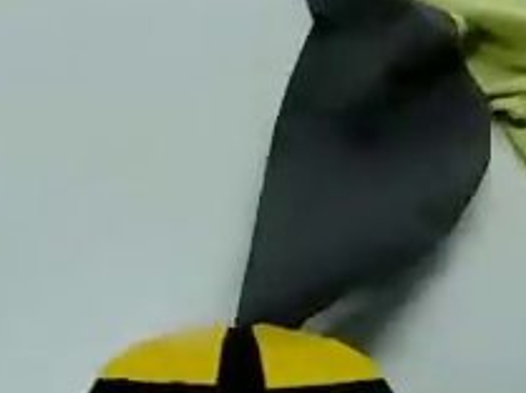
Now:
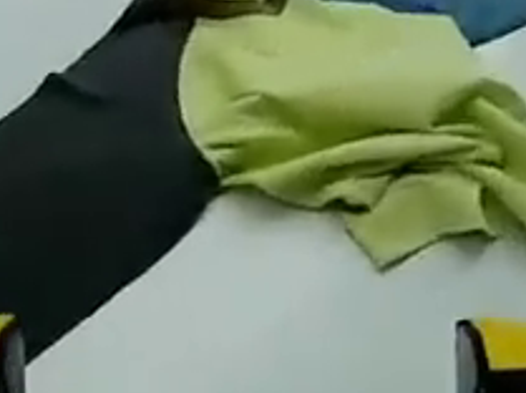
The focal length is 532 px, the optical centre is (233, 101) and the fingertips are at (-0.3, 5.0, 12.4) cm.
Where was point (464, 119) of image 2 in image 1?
out of view
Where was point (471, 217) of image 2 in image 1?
out of view
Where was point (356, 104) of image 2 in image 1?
[513, 47]
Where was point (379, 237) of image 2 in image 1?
out of view
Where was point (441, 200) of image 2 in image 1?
out of view
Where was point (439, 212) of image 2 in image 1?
out of view
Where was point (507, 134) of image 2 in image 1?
out of view
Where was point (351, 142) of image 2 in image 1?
[511, 76]
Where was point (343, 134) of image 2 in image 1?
[504, 69]
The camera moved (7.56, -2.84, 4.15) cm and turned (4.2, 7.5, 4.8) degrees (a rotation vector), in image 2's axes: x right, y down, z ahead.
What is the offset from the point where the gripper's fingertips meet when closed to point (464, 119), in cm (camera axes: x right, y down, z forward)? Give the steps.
Match in image 1: out of view, so can't triangulate
Estimated depth ≈ 30.4 cm
Right of the camera ≈ 14.1 cm
Down from the camera ≈ 1.1 cm
Offset = (right, down, depth) - fingertips = (14.1, 1.1, 30.4) - (-0.3, 5.0, 12.4) = (14.4, -3.9, 18.0) cm
Would closing now pinch that exact spot? no
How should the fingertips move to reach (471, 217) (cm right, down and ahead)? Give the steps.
Match in image 1: out of view, so can't triangulate
Estimated depth ≈ 26.5 cm
Right of the camera ≈ 13.0 cm
Down from the camera ≈ 6.3 cm
Offset = (right, down, depth) - fingertips = (13.0, 6.3, 26.5) - (-0.3, 5.0, 12.4) = (13.3, 1.3, 14.1) cm
Would closing now pinch that exact spot? no
